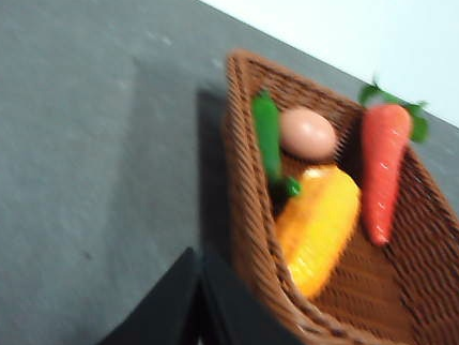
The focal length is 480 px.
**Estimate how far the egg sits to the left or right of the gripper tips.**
right 95 mm

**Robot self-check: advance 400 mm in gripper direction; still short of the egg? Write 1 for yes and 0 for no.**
0

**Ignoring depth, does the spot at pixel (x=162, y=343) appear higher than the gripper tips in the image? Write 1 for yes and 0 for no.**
0

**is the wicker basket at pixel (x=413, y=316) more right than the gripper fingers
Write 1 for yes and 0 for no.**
1

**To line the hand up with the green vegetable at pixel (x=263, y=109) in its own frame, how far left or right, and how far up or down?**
right 53 mm / down 46 mm

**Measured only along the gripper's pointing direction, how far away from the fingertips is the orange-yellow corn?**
153 mm

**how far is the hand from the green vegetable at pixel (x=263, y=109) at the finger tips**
298 mm

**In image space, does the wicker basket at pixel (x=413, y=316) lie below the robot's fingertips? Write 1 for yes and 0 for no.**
1

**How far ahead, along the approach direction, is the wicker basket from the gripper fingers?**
176 mm

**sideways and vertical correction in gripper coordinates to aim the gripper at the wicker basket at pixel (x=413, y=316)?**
right 150 mm / down 165 mm

